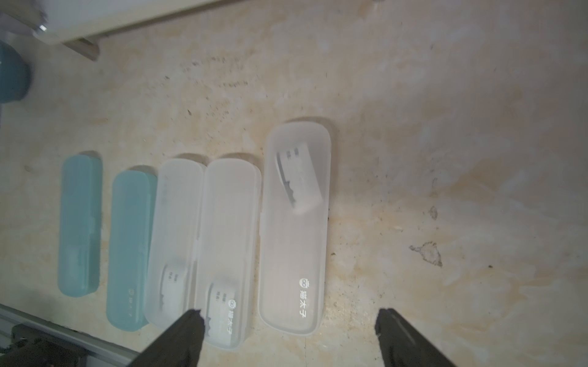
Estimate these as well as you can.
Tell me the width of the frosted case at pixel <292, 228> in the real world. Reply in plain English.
It measures about 8.0 cm.
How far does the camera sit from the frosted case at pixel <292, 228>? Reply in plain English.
24.0 cm from the camera.
